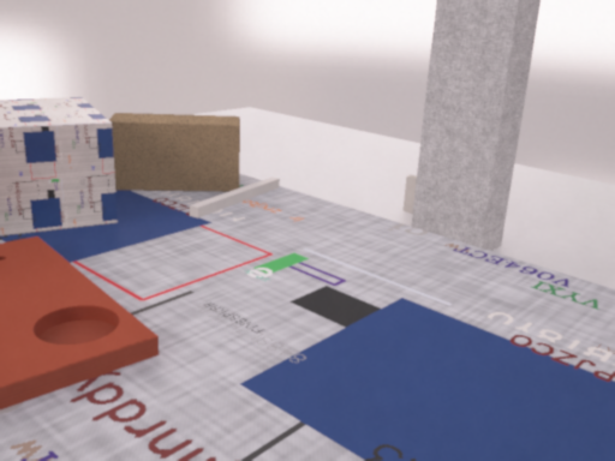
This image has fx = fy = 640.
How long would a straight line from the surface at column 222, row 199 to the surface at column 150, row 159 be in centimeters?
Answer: 10.0 cm.
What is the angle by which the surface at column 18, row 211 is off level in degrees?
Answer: 90°.
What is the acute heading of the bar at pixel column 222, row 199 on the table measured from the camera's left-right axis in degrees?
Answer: 58°.
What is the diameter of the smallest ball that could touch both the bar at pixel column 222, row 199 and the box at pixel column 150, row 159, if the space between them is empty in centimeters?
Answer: 1.2 cm.
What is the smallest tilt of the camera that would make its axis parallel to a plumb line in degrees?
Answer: 70°.
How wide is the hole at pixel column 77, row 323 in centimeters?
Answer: 5.0 cm.
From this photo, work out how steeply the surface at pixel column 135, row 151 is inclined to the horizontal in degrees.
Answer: 90°.
